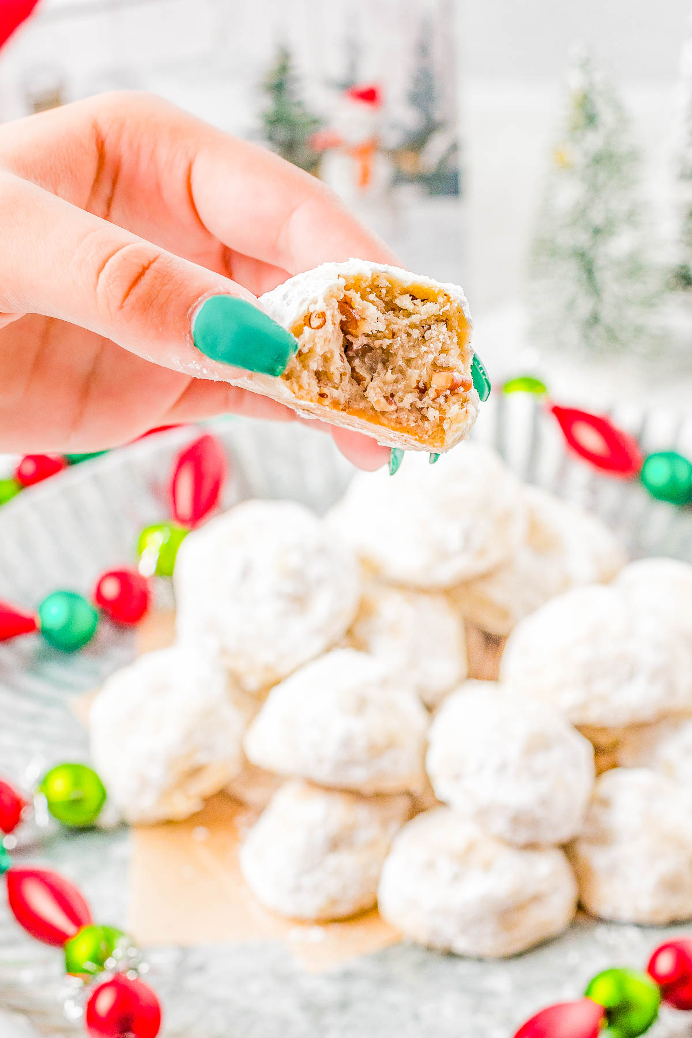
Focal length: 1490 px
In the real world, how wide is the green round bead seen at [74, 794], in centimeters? That'd be about 1.3 cm.
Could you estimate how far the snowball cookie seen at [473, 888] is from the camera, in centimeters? Somewhere near 29.9 cm.
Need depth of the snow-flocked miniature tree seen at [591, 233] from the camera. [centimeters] The depth is 49.8 cm.
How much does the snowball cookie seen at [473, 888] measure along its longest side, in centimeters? Approximately 3.9 cm.
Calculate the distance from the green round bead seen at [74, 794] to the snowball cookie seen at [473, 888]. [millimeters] I'd say 91 mm.
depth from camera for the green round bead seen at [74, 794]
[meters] It's 0.327 m away.
